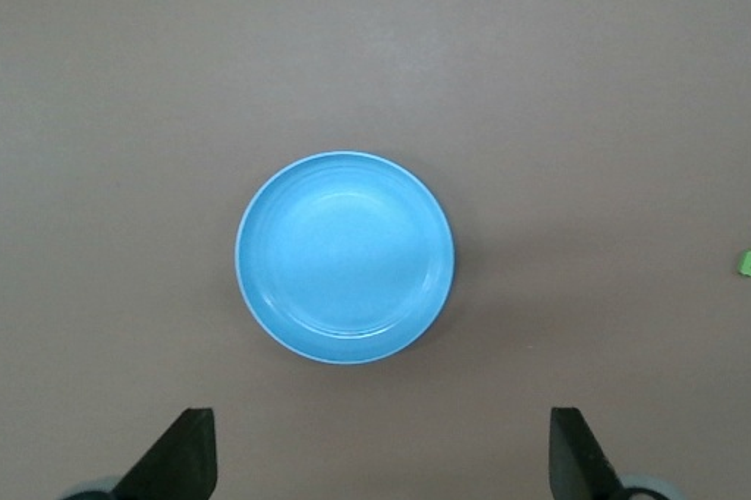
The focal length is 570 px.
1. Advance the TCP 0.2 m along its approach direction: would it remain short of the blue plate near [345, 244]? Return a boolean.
true
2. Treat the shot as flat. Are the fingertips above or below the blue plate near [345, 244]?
below
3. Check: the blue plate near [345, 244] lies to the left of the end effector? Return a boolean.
true
